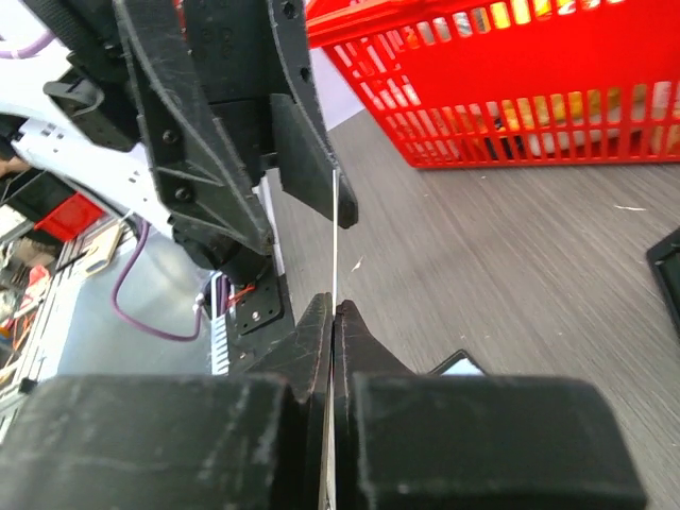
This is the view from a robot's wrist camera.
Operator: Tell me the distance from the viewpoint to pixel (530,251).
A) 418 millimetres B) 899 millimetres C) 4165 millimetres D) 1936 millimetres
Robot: A)
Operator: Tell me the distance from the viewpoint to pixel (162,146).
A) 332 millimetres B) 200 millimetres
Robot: B)
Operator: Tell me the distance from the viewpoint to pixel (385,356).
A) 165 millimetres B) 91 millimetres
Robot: B)
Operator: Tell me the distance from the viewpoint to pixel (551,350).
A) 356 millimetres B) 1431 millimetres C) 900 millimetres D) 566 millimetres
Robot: A)
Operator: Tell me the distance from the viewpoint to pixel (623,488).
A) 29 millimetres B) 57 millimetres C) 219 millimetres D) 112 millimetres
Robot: A)
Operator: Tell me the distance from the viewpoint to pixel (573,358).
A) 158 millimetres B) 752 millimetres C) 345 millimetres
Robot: C)
